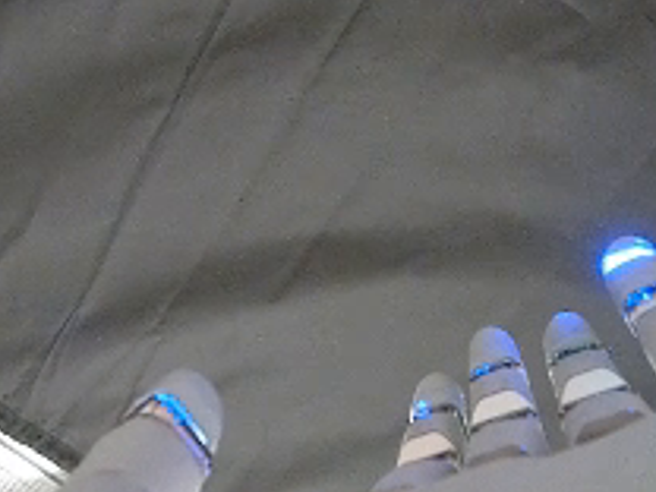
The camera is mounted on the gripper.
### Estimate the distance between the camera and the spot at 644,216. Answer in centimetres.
~65.2cm

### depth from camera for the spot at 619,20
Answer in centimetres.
~62.0cm

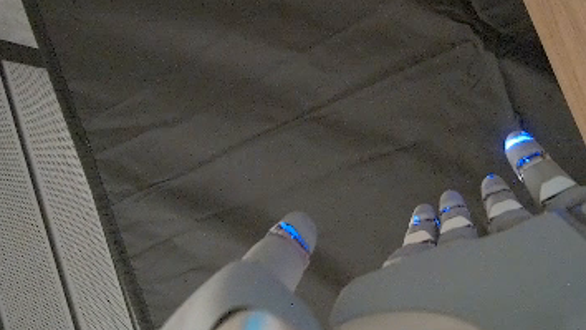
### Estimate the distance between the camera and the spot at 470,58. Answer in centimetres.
~50.0cm

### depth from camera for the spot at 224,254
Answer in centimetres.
~71.7cm

